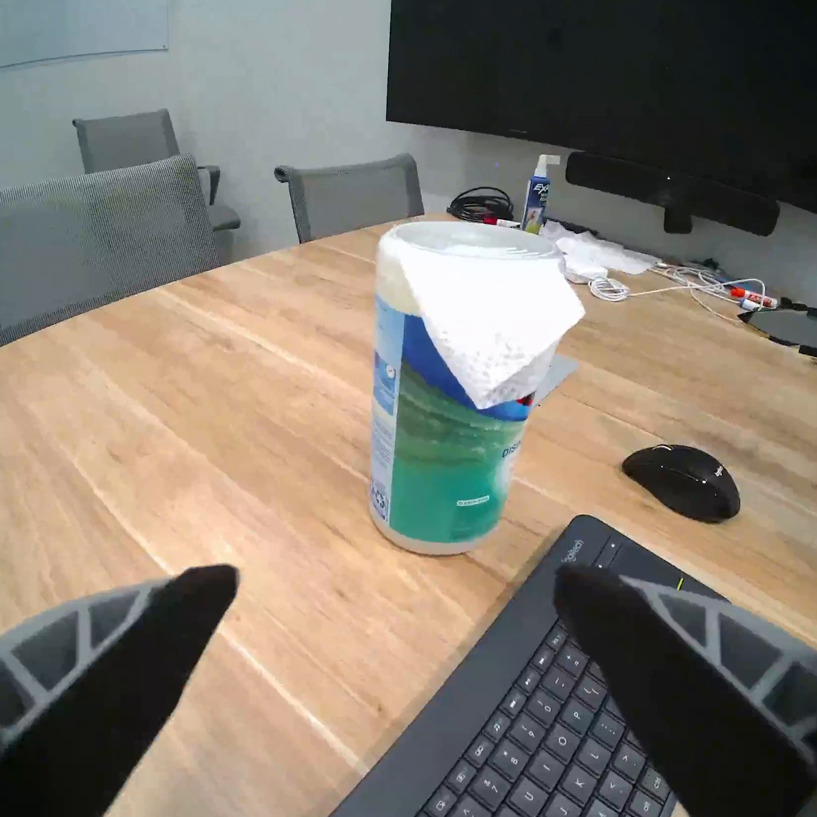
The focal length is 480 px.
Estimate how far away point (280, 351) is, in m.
0.595
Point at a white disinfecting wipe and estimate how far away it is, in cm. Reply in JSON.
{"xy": [498, 306], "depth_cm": 22.1}
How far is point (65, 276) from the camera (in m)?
0.774
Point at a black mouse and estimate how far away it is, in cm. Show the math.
Location: (683, 476)
Endpoints: (644, 449), (735, 514)
Size in the image = √((735 − 644)² + (514 − 449)²) = 112 px
True size ≈ 9.6 cm
Distance = focal length × true size ÷ size in the image = 480 × 9.6 ÷ 112 = 41.1 cm
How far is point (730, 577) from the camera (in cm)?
35.5
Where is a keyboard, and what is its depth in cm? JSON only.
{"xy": [516, 810], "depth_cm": 21.3}
